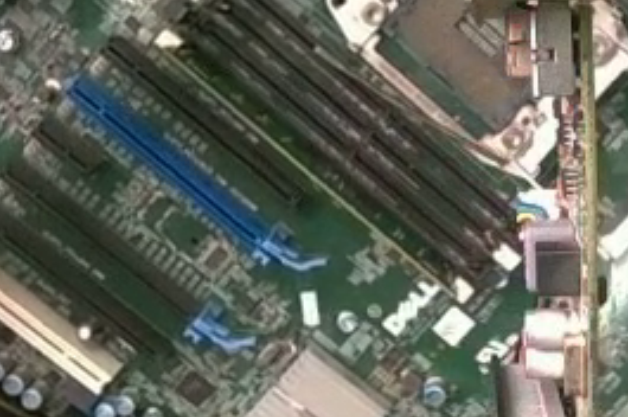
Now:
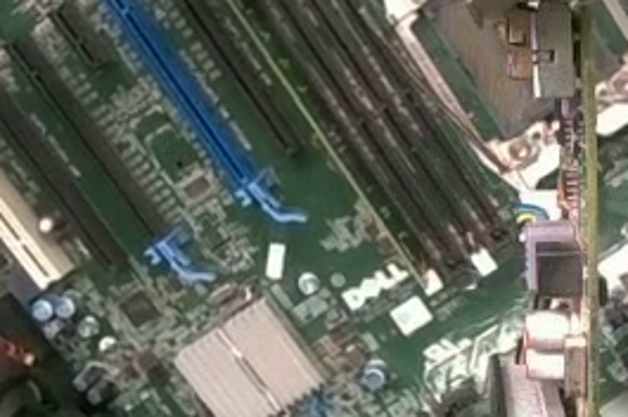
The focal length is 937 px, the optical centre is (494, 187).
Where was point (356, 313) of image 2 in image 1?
[401, 338]
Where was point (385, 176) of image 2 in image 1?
[391, 199]
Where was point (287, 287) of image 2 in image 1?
[328, 331]
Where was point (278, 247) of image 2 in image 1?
[309, 295]
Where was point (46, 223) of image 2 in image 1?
[85, 331]
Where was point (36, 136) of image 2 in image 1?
[54, 251]
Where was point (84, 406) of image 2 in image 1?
out of view
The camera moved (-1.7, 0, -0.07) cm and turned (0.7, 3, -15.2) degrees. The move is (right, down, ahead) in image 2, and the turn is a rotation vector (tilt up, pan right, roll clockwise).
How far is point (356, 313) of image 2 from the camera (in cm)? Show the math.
In image 1: (401, 338)
Lens distortion: small
With the camera's turn undone = (401, 338) rotated by (-0.7, -3, 15.2) degrees = (313, 314)
Shift in x = 313 - 356 = -43 px
Pixels from centre = 313 - 494 = -181 px
Depth = (focal length * move right - pixels from centre * move ahead) / shift = (937 * (-1.7) - (-181) * (-0.07)) / (-43) = (-1592.9 - 12.67) / (-43) = -1605.57 / (-43) = 37.3 cm
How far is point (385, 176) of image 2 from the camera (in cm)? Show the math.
In image 1: (391, 199)
Lens distortion: small
With the camera's turn undone = (391, 199) rotated by (-0.7, -3, 15.2) degrees = (341, 176)
Shift in x = 341 - 385 = -44 px
Pixels from centre = 341 - 494 = -153 px
Depth = (focal length * move right - pixels from centre * move ahead) / shift = (937 * (-1.7) - (-153) * (-0.07)) / (-44) = (-1592.9 - 10.71) / (-44) = -1603.61 / (-44) = 36.4 cm
